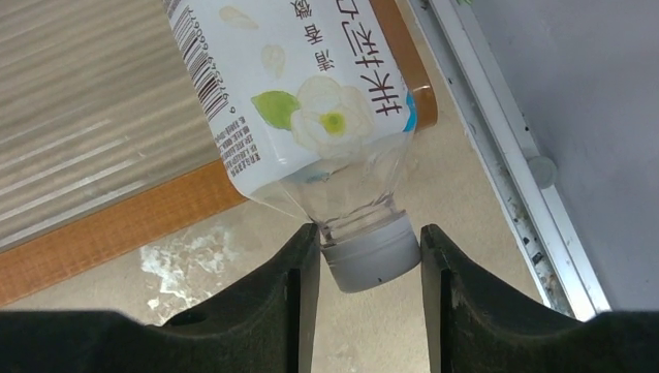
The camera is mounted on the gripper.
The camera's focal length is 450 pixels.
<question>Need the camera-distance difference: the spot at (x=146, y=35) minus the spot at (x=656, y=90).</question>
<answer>about 0.058 m</answer>
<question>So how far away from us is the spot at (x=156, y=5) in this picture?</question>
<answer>about 0.209 m</answer>
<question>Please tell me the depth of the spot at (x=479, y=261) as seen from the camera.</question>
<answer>about 0.200 m</answer>
